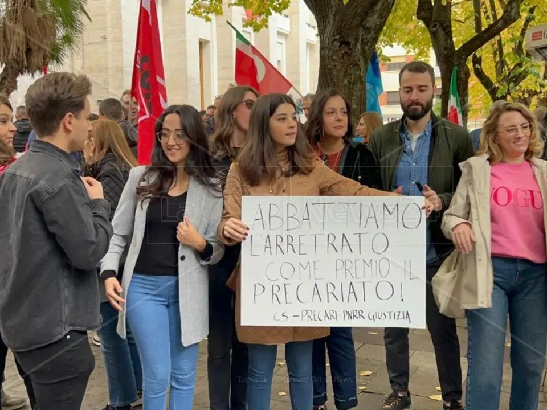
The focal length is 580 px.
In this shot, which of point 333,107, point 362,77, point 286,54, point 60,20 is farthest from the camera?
point 286,54

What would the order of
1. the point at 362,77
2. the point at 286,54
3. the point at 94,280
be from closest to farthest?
the point at 94,280 < the point at 362,77 < the point at 286,54

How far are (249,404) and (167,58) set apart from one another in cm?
596

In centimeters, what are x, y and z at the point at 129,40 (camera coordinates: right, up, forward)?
(-253, 290, 1041)

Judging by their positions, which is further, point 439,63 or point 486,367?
point 439,63

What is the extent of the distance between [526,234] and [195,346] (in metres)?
1.82

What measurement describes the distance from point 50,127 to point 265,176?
106 cm

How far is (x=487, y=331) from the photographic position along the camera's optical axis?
3.00m

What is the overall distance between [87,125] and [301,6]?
891 inches

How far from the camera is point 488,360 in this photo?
9.91 ft

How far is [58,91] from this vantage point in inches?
94.6

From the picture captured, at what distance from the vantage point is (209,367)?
10.7ft

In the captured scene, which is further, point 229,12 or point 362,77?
point 229,12

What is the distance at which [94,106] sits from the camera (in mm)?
8574

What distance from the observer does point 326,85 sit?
6733 millimetres

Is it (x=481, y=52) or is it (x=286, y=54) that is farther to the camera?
(x=286, y=54)

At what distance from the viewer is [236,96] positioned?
3.59 m

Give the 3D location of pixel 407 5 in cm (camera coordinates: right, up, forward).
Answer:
(327, 489, 1415)

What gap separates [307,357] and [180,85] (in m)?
5.34

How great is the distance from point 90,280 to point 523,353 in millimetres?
2209

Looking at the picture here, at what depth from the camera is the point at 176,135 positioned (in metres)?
3.06

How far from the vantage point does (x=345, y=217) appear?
2928mm

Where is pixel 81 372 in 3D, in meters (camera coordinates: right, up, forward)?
(-0.79, -0.69, 2.45)
